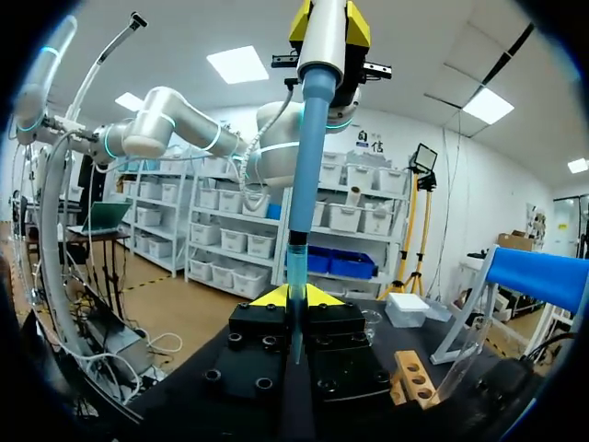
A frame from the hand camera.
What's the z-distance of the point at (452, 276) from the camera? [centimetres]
~198.1 centimetres
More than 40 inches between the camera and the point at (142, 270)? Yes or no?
yes
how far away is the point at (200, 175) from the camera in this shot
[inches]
~82.6 inches
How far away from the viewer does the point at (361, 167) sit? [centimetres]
~179.5 centimetres
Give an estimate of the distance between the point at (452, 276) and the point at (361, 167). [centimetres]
~203.6 centimetres
